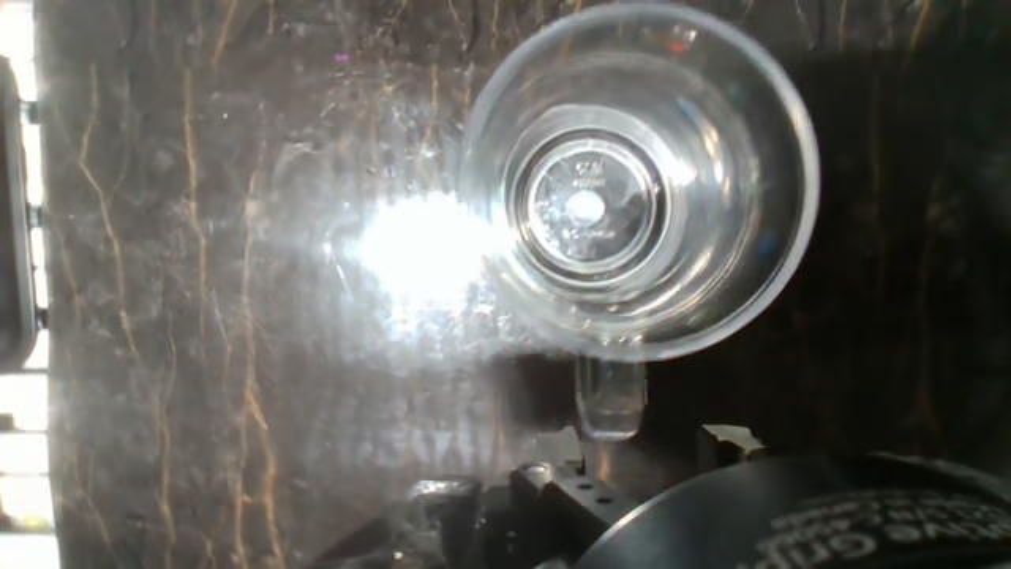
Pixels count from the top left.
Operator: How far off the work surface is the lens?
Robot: 31.2 centimeters
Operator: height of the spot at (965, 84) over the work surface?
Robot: 0.0 centimeters
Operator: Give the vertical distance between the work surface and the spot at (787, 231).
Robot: 12.4 centimeters
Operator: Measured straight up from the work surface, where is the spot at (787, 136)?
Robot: 12.4 centimeters
